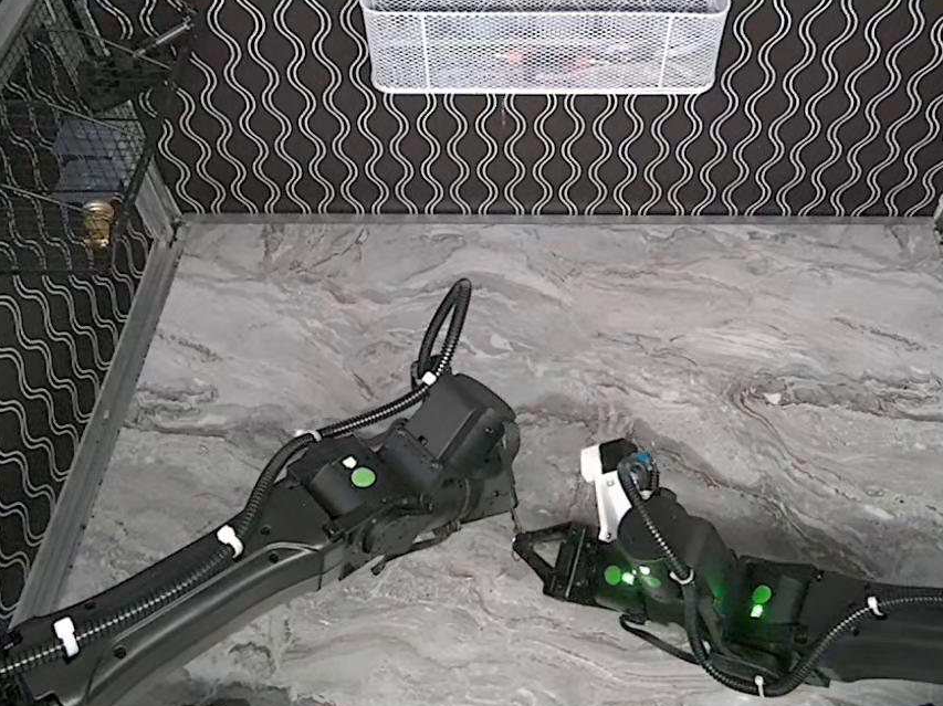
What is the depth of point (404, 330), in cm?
109.9
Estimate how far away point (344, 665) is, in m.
0.842
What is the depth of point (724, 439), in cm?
100.0
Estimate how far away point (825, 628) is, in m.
0.566
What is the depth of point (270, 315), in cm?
111.5
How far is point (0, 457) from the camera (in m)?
0.874
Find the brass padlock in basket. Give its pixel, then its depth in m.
(96, 214), 0.821 m
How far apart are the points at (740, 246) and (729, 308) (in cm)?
12.2
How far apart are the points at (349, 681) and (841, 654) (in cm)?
49.8
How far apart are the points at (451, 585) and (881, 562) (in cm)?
47.1
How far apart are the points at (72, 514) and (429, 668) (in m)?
0.484
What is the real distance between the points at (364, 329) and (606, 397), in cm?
33.2
